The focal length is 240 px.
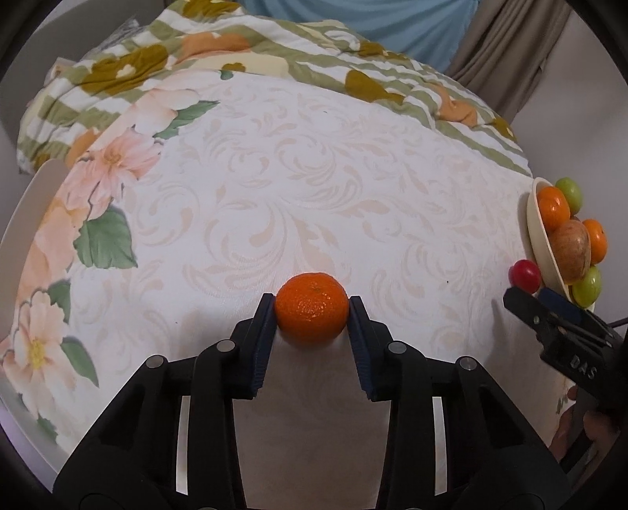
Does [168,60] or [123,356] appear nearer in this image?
[123,356]

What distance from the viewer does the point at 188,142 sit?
0.168 meters

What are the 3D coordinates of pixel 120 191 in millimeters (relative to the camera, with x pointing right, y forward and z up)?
(-146, 139, 37)

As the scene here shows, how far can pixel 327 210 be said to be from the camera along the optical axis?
16.0 centimetres

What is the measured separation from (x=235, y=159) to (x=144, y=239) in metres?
0.087

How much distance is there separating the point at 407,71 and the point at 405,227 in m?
0.884

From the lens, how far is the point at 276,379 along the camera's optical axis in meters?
0.110

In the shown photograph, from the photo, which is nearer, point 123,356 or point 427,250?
point 123,356

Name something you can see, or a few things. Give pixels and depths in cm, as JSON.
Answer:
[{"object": "white patterned tablecloth", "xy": [275, 189], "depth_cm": 16.1}]

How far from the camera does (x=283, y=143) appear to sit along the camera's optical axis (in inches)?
7.14

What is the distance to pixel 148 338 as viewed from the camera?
0.105m

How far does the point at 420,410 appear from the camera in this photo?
1.81 inches

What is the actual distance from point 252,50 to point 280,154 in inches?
27.95

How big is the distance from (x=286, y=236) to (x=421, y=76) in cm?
93.4

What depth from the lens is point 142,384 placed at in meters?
0.049

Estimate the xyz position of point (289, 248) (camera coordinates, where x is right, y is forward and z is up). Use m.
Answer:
(-0.014, 0.143, -0.005)

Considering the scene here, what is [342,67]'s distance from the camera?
54.7 centimetres

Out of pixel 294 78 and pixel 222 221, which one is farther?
pixel 294 78
